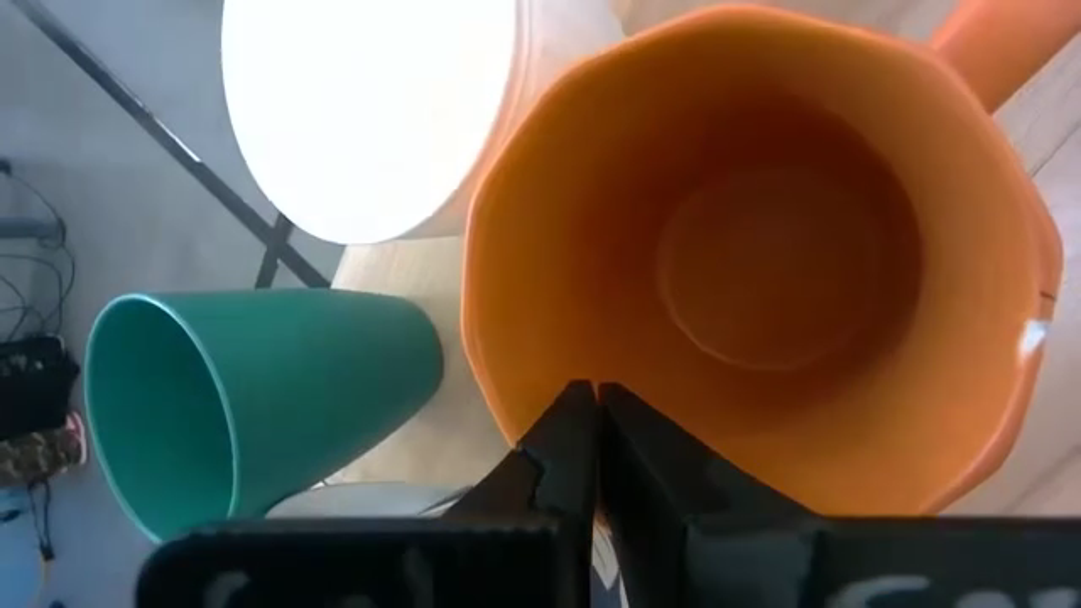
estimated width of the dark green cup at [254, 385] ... 7 centimetres.
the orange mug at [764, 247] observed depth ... 14 centimetres.
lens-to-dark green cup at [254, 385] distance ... 15 centimetres.
